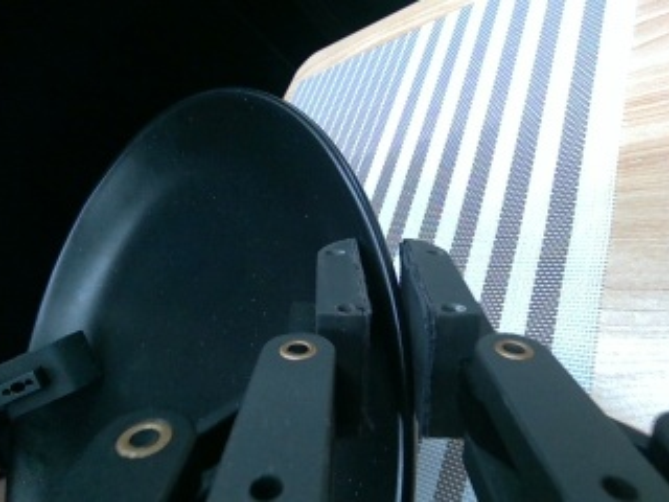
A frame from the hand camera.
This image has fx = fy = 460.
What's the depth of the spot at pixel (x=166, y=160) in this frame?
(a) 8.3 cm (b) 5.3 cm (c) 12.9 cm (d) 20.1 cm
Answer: (d) 20.1 cm
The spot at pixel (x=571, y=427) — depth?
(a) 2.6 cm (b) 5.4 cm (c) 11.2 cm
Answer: (b) 5.4 cm
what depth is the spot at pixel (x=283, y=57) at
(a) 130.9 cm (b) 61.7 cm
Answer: (a) 130.9 cm
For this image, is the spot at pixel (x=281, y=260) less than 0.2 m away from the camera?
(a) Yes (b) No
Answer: (a) Yes
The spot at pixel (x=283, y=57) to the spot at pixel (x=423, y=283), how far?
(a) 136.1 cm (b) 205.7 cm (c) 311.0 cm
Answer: (a) 136.1 cm
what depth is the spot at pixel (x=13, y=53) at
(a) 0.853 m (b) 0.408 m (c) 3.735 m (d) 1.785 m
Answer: (a) 0.853 m
